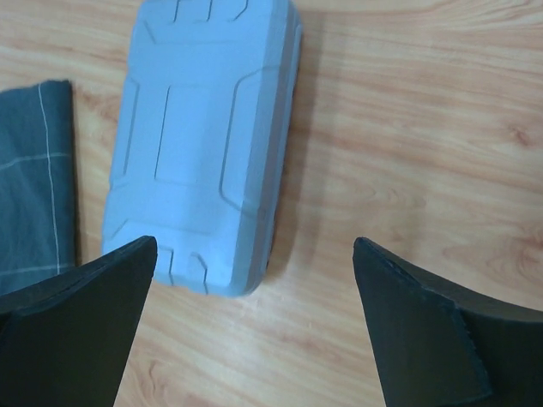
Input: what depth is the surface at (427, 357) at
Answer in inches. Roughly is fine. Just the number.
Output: 3
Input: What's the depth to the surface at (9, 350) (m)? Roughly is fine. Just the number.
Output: 0.07
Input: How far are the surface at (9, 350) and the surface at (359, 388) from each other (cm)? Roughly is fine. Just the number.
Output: 21
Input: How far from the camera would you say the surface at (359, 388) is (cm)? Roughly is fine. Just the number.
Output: 22
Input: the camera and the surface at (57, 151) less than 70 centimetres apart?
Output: Yes.
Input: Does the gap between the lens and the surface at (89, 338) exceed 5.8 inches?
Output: No.
